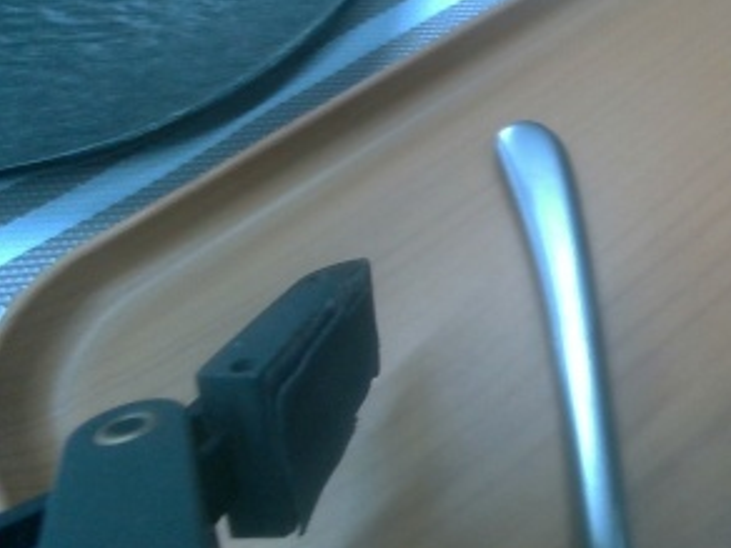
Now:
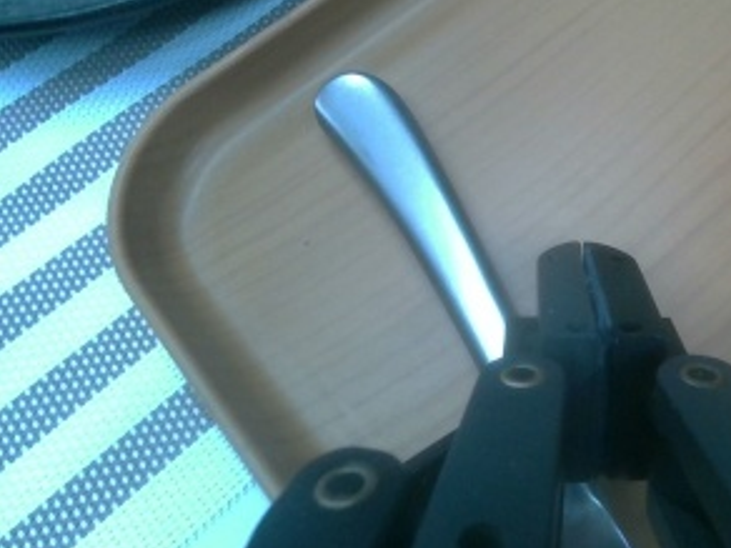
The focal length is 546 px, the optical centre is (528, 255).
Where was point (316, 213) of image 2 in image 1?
hidden
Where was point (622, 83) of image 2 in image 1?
[522, 258]
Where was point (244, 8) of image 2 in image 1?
[165, 155]
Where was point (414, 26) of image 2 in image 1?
[327, 187]
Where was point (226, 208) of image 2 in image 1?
[109, 368]
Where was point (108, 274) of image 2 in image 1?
out of view
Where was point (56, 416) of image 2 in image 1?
out of view
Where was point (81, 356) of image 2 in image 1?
out of view
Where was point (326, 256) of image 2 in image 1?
hidden
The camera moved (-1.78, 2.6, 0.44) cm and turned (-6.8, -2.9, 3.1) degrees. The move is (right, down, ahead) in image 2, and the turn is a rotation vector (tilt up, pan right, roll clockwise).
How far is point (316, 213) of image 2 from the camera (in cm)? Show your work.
Match in image 1: hidden, so can't triangulate
Estimated depth ≈ 12.3 cm
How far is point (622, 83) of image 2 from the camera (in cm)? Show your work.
Match in image 1: (522, 258)
Lens distortion: small
Corrected for the turn = (522, 258) rotated by (6.8, 2.9, -3.1) degrees = (548, 193)
Disparity in y = 193 − 83 = 110 px
Pixels from centre = 193 − 255 = -62 px
Depth = (focal length × move down − pixels from centre × move ahead) ÷ disparity = (546 × 2.6 − (-62) × 0.44) ÷ 110 = (1419.6 − (-27.28)) ÷ 110 = 1446.88 ÷ 110 = 13.2 cm
